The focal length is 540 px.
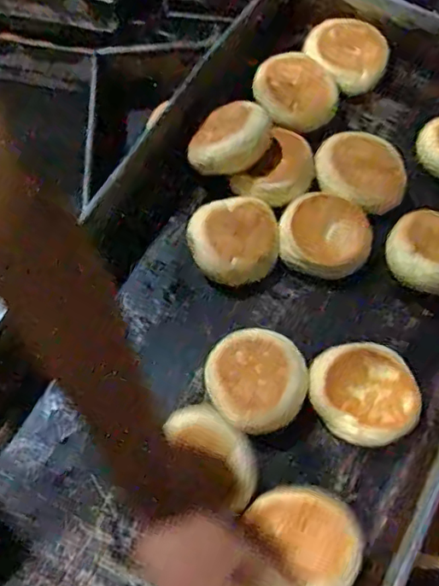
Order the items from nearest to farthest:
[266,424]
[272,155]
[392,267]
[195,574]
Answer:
[195,574] → [266,424] → [392,267] → [272,155]

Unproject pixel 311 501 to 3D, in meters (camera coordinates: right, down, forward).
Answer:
(0.076, 0.173, 0.429)

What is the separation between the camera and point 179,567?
0.413 m

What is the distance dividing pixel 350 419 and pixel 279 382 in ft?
0.226

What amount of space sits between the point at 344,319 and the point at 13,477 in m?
0.344

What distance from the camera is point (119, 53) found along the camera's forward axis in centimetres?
58.1

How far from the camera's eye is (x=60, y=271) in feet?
1.851

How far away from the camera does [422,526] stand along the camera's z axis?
0.419 metres

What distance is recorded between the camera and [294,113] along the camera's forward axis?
0.653 metres

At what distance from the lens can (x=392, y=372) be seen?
18.88 inches

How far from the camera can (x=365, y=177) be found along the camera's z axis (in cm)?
59.5

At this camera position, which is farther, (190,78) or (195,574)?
(190,78)

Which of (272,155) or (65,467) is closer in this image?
(65,467)

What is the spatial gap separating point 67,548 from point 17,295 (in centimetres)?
24.8

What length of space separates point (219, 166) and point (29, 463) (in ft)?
1.161

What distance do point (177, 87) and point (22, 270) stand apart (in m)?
0.239

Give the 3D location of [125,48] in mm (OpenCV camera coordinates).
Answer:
(-94, -232, 575)

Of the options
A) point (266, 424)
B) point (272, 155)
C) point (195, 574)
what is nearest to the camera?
point (195, 574)

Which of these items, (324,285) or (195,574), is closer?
(195,574)

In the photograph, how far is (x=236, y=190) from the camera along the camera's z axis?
0.594 metres

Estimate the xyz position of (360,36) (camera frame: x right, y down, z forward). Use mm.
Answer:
(155, -277, 672)

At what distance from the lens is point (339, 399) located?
1.528 ft

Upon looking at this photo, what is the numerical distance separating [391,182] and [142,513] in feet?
1.342
